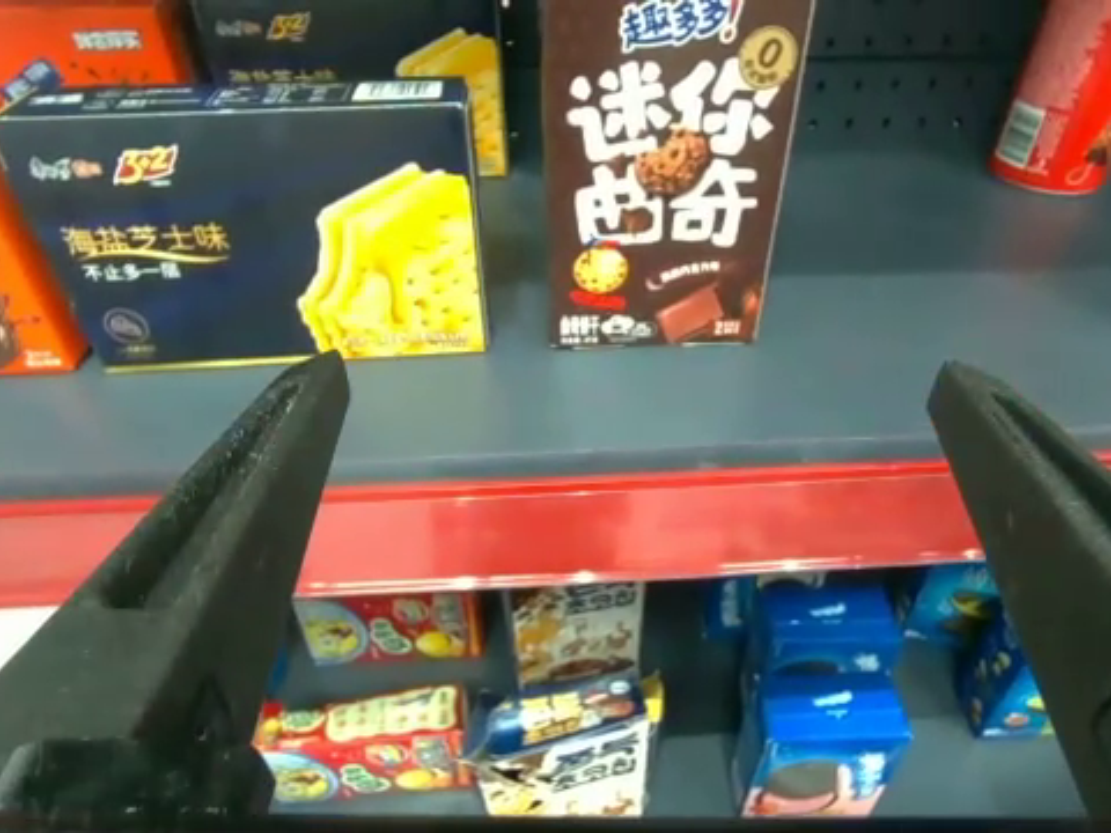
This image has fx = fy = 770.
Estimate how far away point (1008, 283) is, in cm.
37.7
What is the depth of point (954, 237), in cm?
41.2
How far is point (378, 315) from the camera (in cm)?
30.5
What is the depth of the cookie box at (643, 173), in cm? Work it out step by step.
True span ≈ 8.8 cm
Edge pixels: (547, 173), (783, 173)
Apparent span = 783 - 547 = 236 px
Depth = focal length × true span / apparent span = 770 × 8.8 / 236 = 28.7 cm
